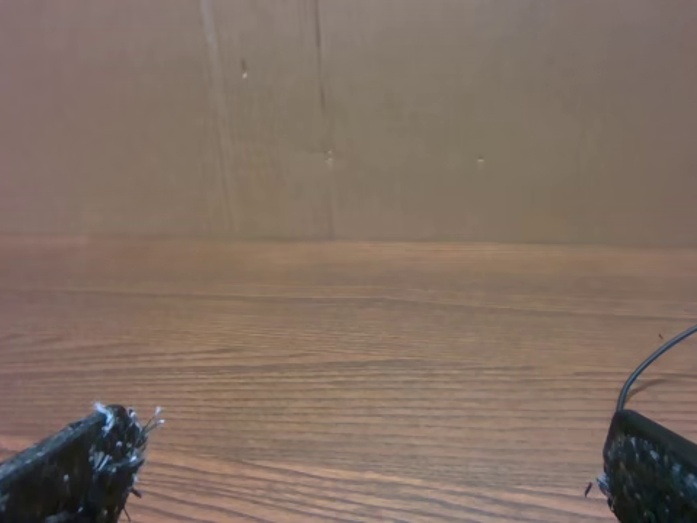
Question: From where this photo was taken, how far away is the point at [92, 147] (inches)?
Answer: 26.8 inches

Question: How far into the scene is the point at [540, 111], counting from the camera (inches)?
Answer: 21.0 inches

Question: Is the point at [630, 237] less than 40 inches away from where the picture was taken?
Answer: yes

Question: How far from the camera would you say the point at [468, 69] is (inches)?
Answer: 20.9 inches

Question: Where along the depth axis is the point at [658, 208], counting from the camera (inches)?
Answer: 21.6 inches

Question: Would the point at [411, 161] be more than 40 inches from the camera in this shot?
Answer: no

